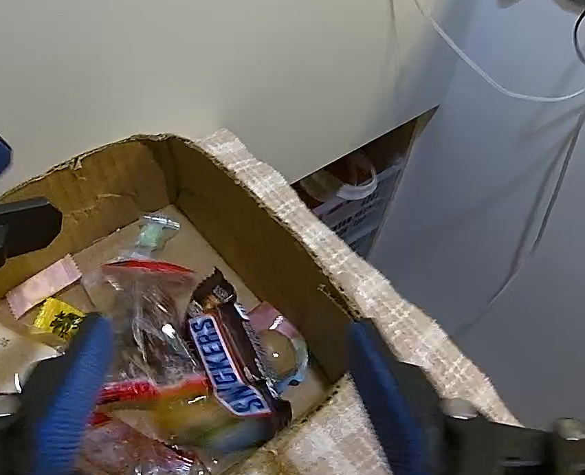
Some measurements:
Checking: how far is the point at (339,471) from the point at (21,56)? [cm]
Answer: ~27.3 cm.
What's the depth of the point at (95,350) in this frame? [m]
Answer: ~0.094 m.
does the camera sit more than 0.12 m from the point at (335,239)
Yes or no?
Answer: Yes.
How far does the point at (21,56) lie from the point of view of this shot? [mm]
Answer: ~182 mm.
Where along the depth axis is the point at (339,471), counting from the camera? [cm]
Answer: ~18.1 cm.
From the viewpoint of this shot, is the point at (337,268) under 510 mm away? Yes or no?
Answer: Yes.
